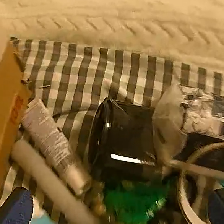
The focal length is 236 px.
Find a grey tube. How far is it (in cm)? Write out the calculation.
Position in the image: (52, 139)
Opposite edges: (43, 156), (67, 139)
Size in the image = sqrt((67 - 43)^2 + (156 - 139)^2) = 29 px
Physical size ≈ 2.7 cm
Distance = focal length * physical size / size in the image = 236 * 2.7 / 29 = 22.0 cm
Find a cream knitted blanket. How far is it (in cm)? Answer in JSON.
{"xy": [148, 9], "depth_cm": 26.2}
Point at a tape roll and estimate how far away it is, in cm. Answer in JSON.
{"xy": [185, 198], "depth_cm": 19.0}
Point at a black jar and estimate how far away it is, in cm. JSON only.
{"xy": [124, 140], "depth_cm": 17.9}
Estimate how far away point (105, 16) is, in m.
0.263
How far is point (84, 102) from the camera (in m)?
0.233
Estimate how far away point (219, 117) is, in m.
0.177
